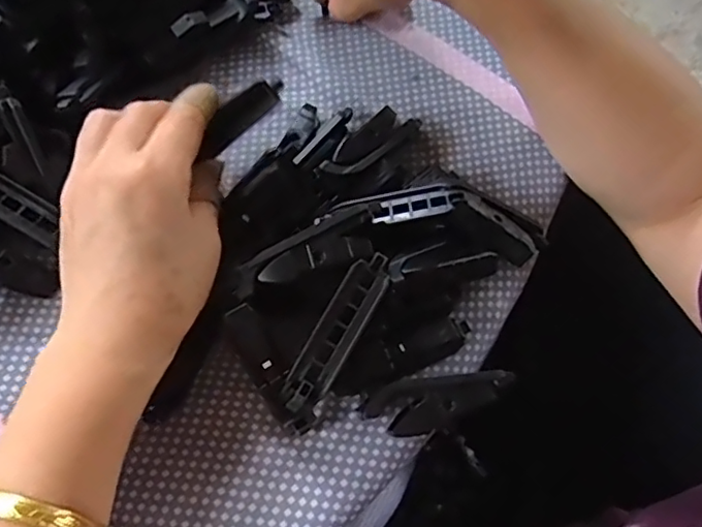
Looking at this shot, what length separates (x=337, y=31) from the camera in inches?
14.27

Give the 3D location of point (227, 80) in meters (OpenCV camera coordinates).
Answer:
(-0.072, -0.107, 0.350)

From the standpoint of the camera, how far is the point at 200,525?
0.864 feet

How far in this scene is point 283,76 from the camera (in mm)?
351

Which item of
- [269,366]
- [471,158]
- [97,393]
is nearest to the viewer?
[97,393]

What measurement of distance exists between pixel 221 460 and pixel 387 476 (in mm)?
77

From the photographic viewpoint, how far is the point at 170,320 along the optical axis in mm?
244

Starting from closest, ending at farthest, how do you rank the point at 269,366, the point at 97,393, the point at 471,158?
the point at 97,393
the point at 269,366
the point at 471,158

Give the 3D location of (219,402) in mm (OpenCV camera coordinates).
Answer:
(-62, 66, 284)

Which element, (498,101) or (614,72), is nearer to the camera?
(614,72)

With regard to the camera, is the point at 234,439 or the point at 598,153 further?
the point at 598,153

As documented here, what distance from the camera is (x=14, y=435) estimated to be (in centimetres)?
22.5

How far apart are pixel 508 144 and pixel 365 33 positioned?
0.11m

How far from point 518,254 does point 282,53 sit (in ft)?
0.59

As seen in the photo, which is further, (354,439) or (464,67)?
(464,67)

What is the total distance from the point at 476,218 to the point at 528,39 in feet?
0.29

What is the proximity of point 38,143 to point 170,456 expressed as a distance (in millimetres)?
162

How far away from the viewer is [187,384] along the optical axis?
0.951 ft

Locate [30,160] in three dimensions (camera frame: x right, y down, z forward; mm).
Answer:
(-155, -50, 291)

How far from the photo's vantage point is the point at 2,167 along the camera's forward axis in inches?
11.35

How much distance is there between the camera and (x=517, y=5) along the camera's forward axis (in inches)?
10.77

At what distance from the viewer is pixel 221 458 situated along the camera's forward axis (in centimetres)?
27.5

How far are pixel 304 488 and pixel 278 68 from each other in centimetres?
23.1
